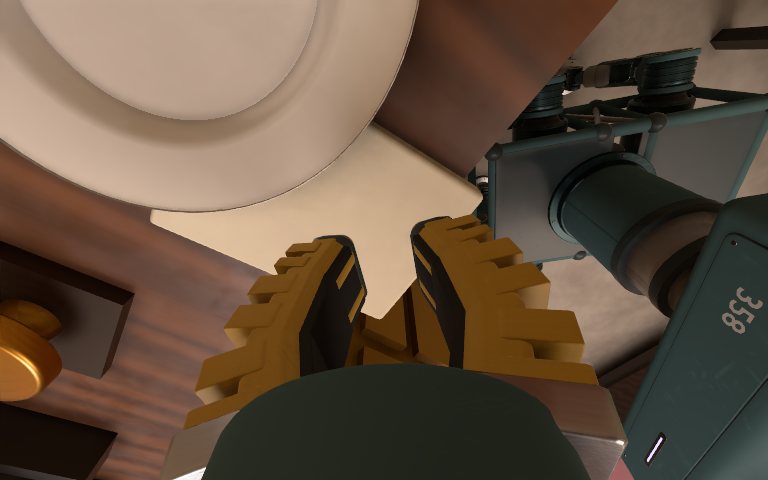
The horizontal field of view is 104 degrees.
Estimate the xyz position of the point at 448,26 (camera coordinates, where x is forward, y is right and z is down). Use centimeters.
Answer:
(15.6, 3.4, -11.1)

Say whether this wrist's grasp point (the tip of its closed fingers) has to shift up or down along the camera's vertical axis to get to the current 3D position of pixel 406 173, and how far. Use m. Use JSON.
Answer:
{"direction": "up", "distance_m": 0.053}

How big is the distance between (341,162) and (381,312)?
124 mm

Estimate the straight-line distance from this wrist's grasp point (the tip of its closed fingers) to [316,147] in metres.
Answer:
0.072

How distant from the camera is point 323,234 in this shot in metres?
0.202

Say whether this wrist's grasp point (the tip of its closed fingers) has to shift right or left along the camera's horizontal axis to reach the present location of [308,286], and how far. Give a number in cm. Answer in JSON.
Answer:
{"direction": "left", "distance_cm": 2.5}

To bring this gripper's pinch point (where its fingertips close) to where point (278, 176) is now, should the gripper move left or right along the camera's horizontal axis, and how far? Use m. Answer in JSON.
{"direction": "left", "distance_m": 0.053}

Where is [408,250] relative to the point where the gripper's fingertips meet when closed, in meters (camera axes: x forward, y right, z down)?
(0.091, 0.016, -0.006)

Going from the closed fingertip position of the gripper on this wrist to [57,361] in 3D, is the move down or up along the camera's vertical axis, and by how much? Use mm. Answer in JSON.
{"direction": "down", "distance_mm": 80}

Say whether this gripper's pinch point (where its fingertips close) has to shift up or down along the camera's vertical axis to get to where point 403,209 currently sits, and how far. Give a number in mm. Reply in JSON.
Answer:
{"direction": "up", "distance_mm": 33}

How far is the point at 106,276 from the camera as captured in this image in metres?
0.243

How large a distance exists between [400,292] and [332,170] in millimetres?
106

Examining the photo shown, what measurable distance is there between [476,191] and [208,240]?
181 mm

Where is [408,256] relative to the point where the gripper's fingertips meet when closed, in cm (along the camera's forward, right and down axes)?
(9.4, 1.6, -0.2)

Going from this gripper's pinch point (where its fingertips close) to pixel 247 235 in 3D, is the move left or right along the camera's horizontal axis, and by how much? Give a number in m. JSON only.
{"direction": "left", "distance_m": 0.093}

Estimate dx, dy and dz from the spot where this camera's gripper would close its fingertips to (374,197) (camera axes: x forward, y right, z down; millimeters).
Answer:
(70, -7, -40)

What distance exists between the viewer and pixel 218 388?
68mm

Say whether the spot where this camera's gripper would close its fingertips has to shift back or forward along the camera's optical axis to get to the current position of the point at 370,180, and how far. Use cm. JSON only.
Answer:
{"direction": "forward", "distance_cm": 6.4}

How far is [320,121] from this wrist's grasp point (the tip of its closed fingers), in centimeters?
7.9

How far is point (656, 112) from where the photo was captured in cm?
52.1
